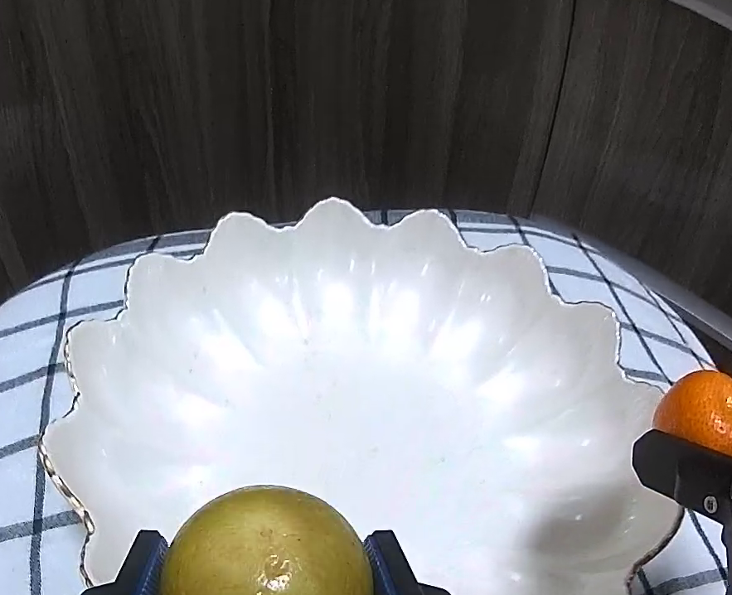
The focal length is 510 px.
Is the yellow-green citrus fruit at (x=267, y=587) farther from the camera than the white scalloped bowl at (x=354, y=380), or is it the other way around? the white scalloped bowl
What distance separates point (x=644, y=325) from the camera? 36.8 cm
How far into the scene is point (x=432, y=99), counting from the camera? 58.4 cm
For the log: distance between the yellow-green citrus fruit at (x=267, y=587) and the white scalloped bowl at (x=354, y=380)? 20.9 cm
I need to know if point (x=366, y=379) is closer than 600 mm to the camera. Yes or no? yes
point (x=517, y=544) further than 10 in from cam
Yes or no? no
